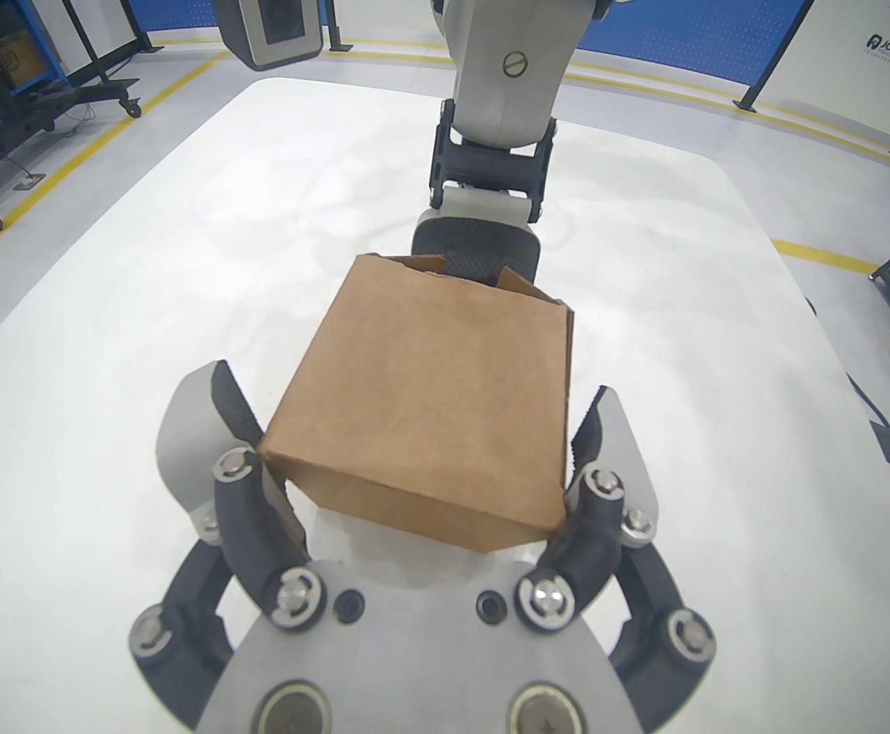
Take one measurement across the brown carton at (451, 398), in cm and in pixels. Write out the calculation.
Real span ~ 7.7 cm
Edge pixels: (304, 357), (565, 430)
Span in the image = sqrt((565 - 304)**2 + (430 - 357)**2) = 271 px
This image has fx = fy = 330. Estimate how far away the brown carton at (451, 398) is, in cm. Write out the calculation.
Distance = focal length * real span / span in the image = 330 * 7.7 / 271 = 9.4 cm
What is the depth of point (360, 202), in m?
0.27
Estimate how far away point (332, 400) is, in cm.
8.8
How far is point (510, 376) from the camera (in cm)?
9.9
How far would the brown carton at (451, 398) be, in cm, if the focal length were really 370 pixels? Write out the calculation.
Distance = focal length * real span / span in the image = 370 * 7.7 / 271 = 10.5 cm
